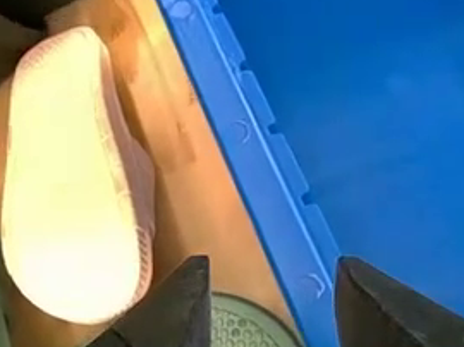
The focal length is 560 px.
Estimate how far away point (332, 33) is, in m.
0.448
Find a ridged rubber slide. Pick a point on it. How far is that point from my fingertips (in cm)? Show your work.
Where the fingertips would meet: at (287, 280), depth ≈ 10.9 cm
Ridged rubber slide: at (81, 172), depth ≈ 37.2 cm
Forward = object depth − fingertip depth = 37.2 − 10.9 = 26.3 cm
Right of the fingertips ≈ -11.1 cm
Down from the fingertips ≈ -2.6 cm
Distance = √(forward² + right² + down²) = √(26.3² + (-11.1)² + (-2.6)²) = 28.7 cm
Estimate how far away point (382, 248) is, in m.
0.384
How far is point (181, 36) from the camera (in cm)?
23.2
